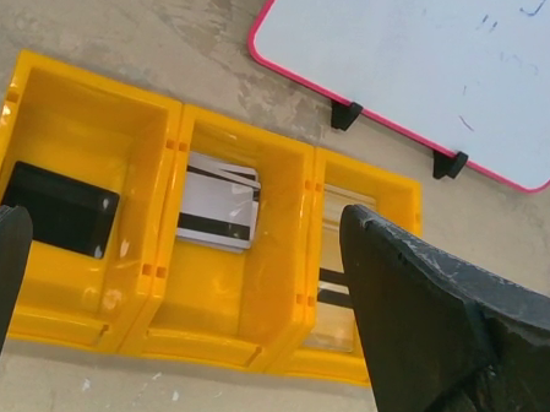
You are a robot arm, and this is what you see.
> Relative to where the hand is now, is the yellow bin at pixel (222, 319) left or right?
Right.
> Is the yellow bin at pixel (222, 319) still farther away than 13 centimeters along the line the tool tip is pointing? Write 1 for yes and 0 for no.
0
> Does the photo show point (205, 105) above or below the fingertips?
Above.
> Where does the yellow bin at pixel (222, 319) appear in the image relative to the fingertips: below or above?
Below.
